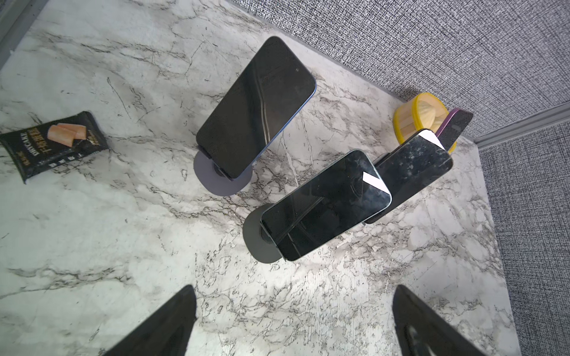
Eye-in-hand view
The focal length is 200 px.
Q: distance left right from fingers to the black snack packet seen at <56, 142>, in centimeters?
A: 25.2 cm to the left
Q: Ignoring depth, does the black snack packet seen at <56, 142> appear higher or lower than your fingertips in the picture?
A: higher
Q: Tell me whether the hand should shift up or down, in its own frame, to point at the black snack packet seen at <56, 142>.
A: up
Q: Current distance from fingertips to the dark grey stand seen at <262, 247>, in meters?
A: 0.213 m
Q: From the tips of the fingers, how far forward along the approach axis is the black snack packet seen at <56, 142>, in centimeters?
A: 14.7 cm
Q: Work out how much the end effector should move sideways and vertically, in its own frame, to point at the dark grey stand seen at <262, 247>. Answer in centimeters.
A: 4.3 cm to the left; 13.1 cm down
